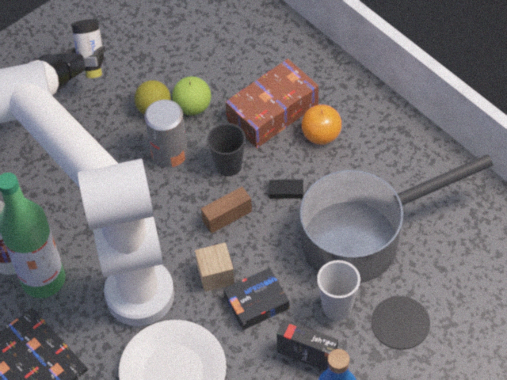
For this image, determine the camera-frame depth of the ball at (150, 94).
7.3 feet
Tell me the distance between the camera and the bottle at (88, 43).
7.2 feet
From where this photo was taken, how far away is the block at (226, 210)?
6.9 feet
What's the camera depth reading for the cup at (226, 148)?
7.2 feet
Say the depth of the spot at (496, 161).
7.1 feet
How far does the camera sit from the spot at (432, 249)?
6.9 feet
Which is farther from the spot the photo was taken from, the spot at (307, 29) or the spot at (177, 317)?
the spot at (307, 29)
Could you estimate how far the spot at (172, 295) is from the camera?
6.7 feet
